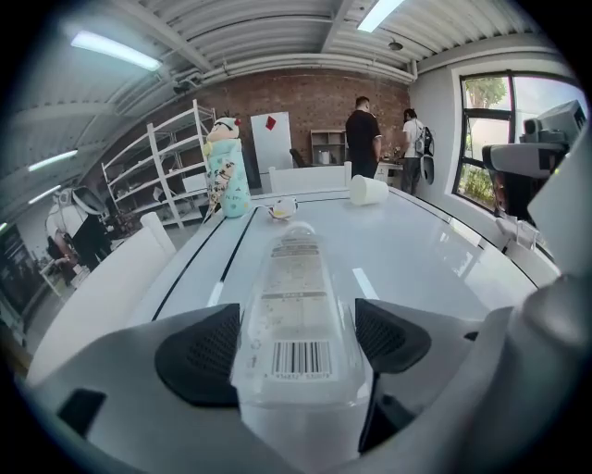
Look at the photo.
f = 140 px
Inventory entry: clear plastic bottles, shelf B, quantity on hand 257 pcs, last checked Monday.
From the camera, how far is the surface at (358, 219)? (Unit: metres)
0.25 m
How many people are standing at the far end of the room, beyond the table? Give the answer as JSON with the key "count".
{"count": 2}
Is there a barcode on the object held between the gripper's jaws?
Yes, the held object has a barcode on it.
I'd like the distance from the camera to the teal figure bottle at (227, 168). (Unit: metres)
0.24 m
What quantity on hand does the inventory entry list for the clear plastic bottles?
257 pcs
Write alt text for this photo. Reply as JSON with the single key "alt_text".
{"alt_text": "Fisheye view from a gripper holding a clear bottle over a white table, in a workshop with a brick wall and shelving"}
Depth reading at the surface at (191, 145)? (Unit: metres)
1.89 m
